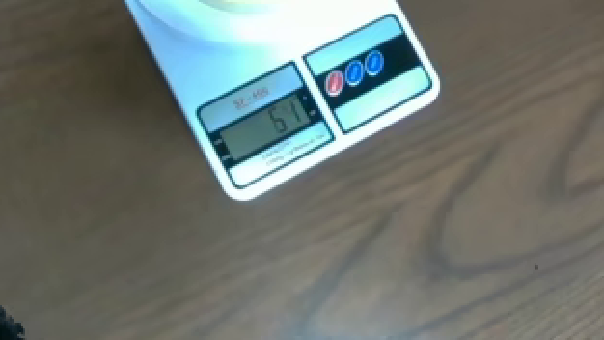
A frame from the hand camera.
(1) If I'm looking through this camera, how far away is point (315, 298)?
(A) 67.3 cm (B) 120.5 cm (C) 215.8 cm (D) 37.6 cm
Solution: D
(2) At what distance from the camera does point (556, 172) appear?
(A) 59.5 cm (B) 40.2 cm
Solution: B
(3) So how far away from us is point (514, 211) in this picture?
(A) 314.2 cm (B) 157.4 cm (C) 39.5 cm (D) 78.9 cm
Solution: C
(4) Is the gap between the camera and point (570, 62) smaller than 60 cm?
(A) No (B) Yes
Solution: B
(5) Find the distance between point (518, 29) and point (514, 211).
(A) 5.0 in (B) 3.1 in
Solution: A
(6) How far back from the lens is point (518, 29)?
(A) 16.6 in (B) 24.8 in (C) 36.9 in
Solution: A
